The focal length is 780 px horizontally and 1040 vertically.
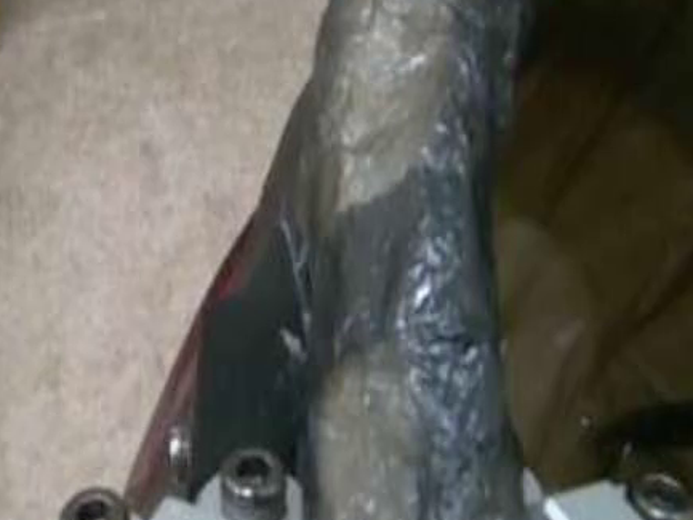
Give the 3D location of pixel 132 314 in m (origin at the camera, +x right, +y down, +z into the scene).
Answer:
(-0.183, 0.035, 0.652)

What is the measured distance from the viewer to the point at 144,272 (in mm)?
678

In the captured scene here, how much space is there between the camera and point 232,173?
74.5 centimetres

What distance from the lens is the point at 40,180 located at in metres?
0.751

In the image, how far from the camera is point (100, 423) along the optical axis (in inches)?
23.23

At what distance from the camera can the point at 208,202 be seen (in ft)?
2.382

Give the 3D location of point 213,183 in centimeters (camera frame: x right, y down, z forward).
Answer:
(-12.7, -5.4, 74.1)

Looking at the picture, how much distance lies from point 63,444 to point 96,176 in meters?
0.243

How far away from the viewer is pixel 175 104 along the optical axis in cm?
80.9

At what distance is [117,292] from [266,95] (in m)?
0.236

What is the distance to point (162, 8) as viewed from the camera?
0.909 meters

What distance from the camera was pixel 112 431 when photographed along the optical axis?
58.3 centimetres

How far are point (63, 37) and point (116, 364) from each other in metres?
0.396

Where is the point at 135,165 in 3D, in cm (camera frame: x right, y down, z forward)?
(-20.9, -7.0, 75.7)

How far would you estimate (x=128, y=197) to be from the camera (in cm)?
73.3
